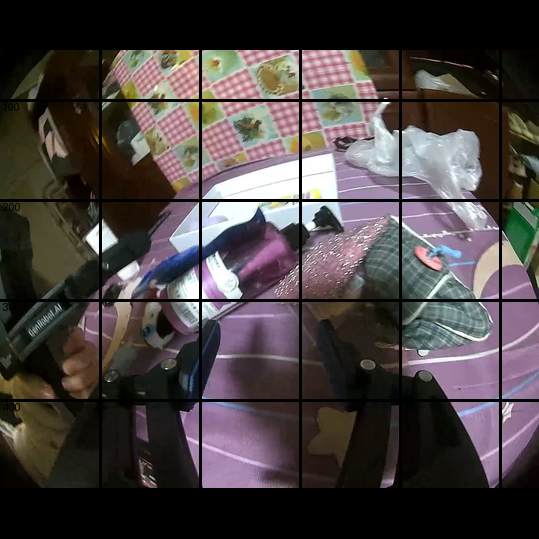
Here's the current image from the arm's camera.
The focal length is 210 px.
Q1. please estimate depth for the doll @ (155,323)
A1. approximately 18.8 cm

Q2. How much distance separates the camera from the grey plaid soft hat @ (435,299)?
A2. approximately 9.3 cm

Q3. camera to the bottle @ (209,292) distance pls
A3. approximately 17.2 cm

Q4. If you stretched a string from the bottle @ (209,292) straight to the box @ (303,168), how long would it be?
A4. approximately 31.4 cm

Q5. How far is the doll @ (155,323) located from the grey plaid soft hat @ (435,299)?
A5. approximately 23.9 cm

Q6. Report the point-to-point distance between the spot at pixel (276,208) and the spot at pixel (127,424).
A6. approximately 27.0 cm

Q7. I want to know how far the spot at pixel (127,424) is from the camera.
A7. approximately 4.4 cm

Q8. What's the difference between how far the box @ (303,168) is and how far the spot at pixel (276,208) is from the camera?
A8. approximately 9.3 cm

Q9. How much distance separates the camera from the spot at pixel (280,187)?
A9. approximately 37.6 cm

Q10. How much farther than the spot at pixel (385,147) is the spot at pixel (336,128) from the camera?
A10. approximately 20.6 cm

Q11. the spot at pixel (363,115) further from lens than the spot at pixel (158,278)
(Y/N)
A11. Y

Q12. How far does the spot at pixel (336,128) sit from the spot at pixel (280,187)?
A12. approximately 29.2 cm

